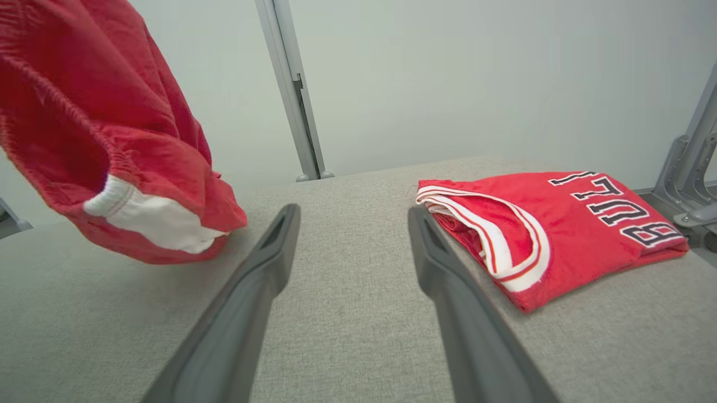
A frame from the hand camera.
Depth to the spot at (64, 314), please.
I'd say 26.5 cm.
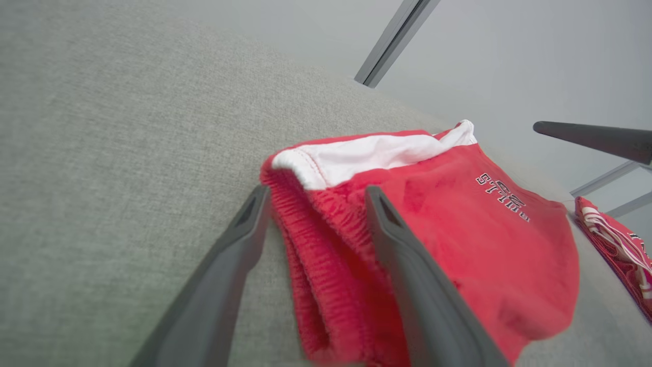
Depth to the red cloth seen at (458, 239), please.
I'd say 16.4 cm.
